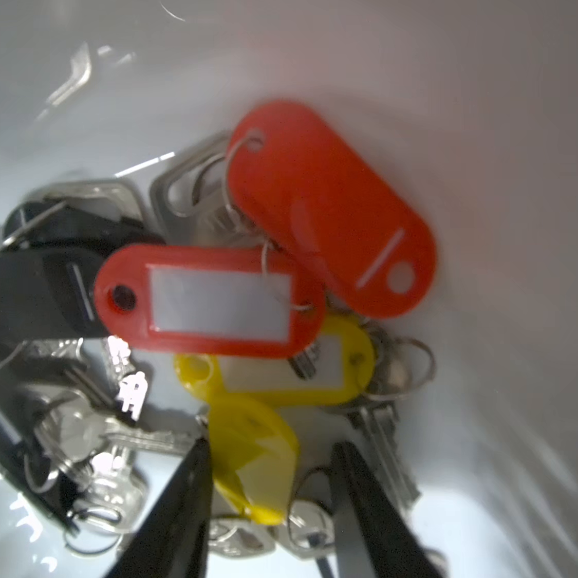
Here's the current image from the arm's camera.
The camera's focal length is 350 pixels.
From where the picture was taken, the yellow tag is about 8.5 cm away.
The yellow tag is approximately 2.2 cm in width.
